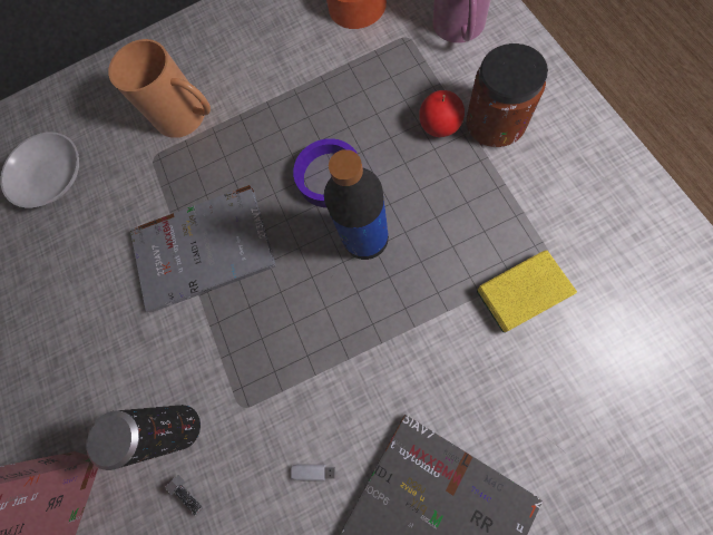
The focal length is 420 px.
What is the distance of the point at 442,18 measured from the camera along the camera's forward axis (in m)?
0.602

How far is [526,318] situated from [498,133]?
23.8 centimetres

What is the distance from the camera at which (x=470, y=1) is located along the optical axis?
53.6cm

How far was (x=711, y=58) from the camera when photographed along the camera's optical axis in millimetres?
1404

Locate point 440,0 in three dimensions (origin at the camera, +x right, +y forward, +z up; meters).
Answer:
(0.116, 0.581, 0.369)

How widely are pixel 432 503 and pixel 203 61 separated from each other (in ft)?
2.327

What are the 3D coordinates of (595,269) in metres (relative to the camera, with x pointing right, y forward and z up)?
(0.295, 0.518, -0.002)

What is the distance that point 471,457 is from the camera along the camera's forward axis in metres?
0.463

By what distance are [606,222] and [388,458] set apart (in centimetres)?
39.6

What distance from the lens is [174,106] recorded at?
587 mm

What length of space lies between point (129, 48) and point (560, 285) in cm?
63.7

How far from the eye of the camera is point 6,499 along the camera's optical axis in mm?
404

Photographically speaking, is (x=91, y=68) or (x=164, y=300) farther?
(x=91, y=68)

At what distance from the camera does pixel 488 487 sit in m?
0.454

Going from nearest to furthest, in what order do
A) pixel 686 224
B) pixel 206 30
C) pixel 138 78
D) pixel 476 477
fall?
pixel 476 477 → pixel 686 224 → pixel 138 78 → pixel 206 30

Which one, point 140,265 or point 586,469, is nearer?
point 586,469

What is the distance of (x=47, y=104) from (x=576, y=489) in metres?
0.936

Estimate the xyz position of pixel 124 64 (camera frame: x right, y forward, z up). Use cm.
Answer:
(-31.9, 57.7, 27.9)

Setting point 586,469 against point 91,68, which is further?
point 91,68

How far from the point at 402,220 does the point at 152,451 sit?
1.291ft

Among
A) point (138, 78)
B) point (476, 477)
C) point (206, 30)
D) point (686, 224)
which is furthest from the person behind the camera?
point (206, 30)

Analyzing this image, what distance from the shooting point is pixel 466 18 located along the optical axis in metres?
0.588

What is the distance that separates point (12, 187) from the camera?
0.634 metres
